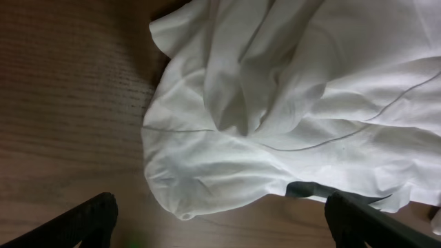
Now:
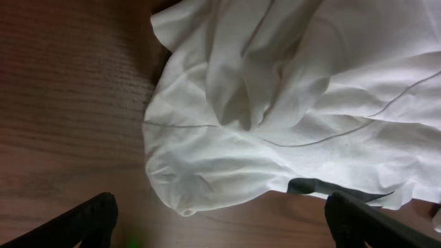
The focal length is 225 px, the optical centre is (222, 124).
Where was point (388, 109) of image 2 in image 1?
[384, 114]
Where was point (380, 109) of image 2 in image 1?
[376, 113]
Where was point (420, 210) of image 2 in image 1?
[419, 212]
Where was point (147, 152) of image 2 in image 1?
[146, 157]
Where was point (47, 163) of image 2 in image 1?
[46, 168]
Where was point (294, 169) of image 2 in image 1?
[292, 173]
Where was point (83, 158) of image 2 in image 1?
[82, 163]
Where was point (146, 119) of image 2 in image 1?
[145, 124]
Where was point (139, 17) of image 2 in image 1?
[138, 24]
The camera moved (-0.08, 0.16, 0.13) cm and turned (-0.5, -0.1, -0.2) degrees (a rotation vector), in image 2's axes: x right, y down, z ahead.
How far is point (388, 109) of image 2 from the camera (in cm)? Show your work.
In image 1: (384, 114)
Lens distortion: small
Without the rotation = (384, 114) rotated by (0.5, 0.1, 0.2) degrees = (385, 113)
Disparity in y = 113 - 109 = 4 px, too small to triangulate
Depth by eye: about 11.7 cm
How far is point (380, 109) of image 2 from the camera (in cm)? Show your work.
In image 1: (376, 113)
Lens distortion: small
Without the rotation = (376, 113) rotated by (0.5, 0.1, 0.2) degrees = (377, 112)
Disparity in x = 377 - 380 = -3 px, too small to triangulate
Depth by eye: about 11.6 cm
